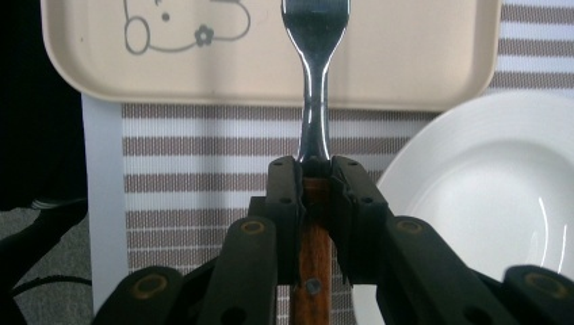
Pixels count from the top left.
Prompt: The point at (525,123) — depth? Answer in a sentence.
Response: Looking through the camera, the point at (525,123) is about 18.1 cm away.

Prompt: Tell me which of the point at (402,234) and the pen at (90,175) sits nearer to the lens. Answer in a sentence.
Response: I don't see a pen.

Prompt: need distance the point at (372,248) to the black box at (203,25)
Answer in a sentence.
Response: I can't tell, because I don't see any black box.

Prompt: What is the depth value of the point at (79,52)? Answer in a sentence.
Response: The depth of the point at (79,52) is 16.7 cm.

